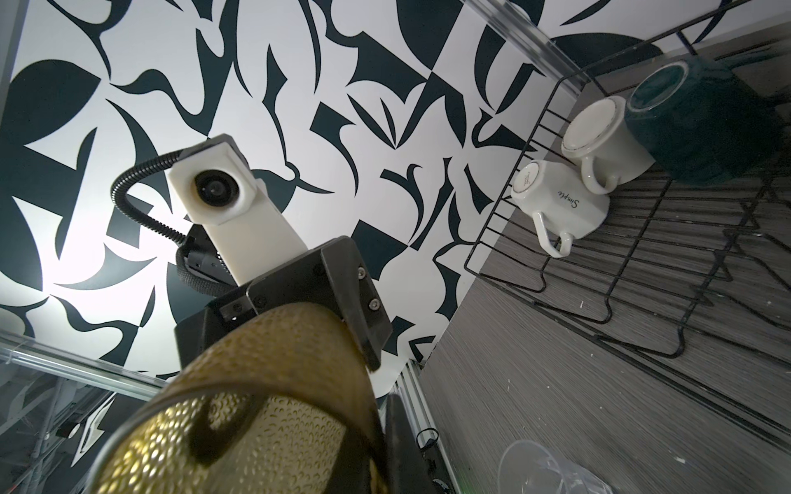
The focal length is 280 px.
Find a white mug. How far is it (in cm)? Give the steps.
Pixel: (550, 194)
Edge pixels: (523, 168), (586, 234)
Size in pixels = √((586 - 523)² + (234 - 168)²) = 91 px
True size ≈ 12.2 cm
Distance = focal length · true size / size in pixels = 280 · 12.2 / 91 = 37.5 cm
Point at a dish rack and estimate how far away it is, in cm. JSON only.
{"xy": [671, 289], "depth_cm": 30.4}
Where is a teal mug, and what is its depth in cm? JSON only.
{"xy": [707, 127], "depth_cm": 25.0}
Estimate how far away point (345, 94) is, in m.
0.545
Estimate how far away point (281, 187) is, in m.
0.570
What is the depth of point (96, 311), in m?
0.578
